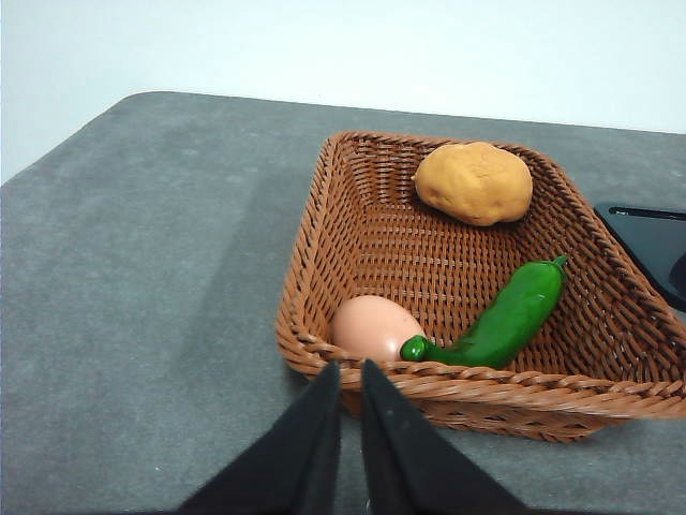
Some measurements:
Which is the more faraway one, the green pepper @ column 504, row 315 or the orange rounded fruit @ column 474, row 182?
orange rounded fruit
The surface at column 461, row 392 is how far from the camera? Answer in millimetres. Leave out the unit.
198
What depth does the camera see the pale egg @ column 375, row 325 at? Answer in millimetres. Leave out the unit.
241
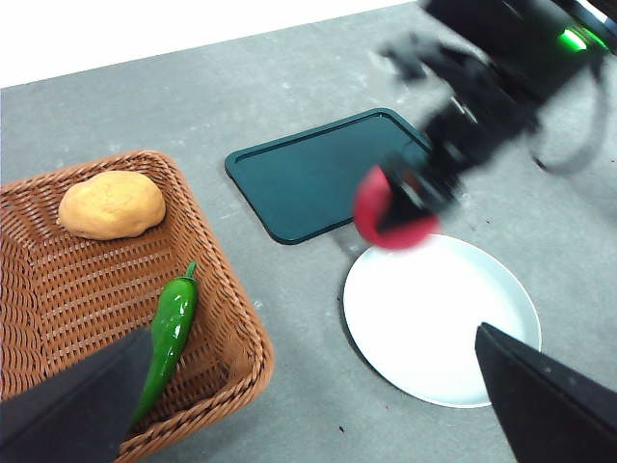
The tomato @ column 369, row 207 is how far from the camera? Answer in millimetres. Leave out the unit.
409
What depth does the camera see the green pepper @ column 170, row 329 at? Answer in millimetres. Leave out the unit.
361
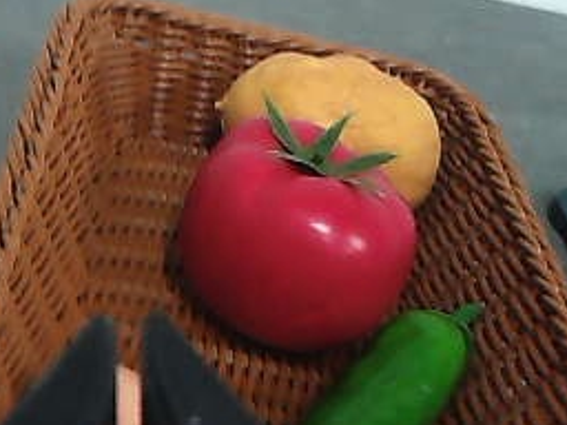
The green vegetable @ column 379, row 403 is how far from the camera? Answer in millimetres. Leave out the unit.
326
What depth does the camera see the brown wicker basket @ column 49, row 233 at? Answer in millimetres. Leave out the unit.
335
